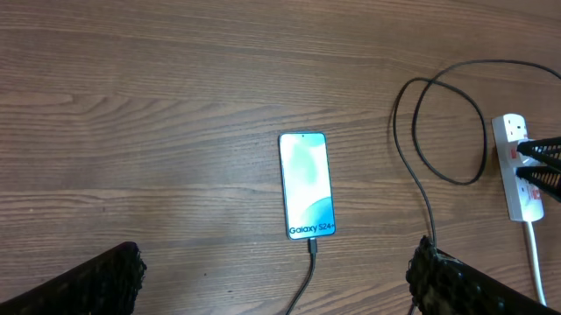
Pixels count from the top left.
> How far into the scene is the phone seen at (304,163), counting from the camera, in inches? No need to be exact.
17
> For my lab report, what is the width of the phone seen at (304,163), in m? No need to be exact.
0.07
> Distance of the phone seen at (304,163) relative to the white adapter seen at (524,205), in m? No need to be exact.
0.44
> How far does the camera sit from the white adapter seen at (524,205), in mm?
525
